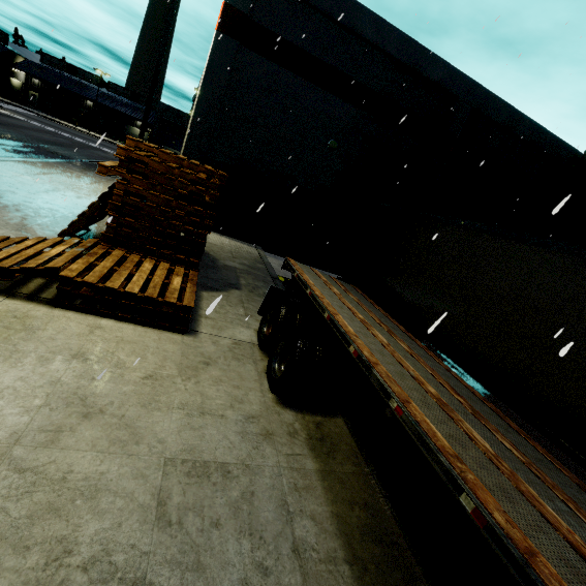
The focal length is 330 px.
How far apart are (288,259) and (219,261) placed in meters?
3.91

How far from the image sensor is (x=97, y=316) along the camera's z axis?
5326 mm

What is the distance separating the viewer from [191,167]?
6711 millimetres

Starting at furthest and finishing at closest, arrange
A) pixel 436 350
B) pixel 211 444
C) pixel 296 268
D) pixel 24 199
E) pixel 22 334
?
pixel 436 350
pixel 24 199
pixel 296 268
pixel 22 334
pixel 211 444

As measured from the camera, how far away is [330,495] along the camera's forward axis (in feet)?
12.1

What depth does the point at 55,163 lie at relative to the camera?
16454 mm

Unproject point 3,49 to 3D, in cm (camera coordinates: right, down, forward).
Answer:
(-4941, -4178, 5738)

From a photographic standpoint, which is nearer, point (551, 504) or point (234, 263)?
point (551, 504)

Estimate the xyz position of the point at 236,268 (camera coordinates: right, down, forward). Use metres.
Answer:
(-1.83, -0.81, 10.82)

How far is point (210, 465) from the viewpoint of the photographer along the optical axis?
3504 mm

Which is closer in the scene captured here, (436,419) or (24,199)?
(436,419)

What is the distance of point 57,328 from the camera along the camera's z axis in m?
4.71

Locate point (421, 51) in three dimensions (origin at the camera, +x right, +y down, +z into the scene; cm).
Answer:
(573, -1079, 1426)

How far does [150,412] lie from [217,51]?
1403cm

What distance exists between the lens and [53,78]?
206 feet

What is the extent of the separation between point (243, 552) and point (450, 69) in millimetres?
18970

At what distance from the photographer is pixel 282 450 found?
4068 mm

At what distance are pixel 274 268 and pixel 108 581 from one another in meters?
11.5

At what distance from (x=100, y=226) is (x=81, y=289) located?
4782mm

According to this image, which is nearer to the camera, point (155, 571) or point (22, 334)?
point (155, 571)

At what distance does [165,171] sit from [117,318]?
10.1 feet

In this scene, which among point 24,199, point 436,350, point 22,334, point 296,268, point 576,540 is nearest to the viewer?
point 576,540

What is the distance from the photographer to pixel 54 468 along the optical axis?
2.93 m
